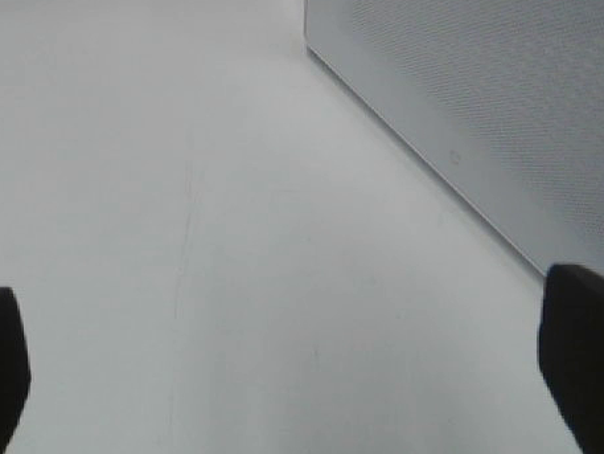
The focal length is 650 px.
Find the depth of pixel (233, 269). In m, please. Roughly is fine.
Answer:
0.41
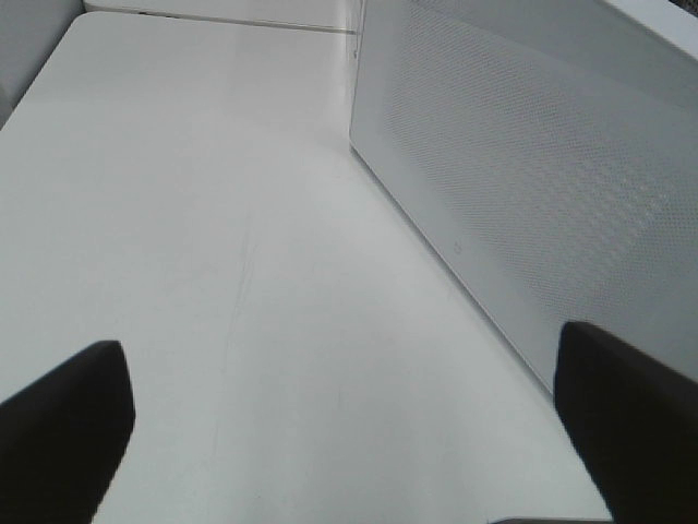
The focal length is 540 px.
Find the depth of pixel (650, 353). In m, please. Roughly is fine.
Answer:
0.30
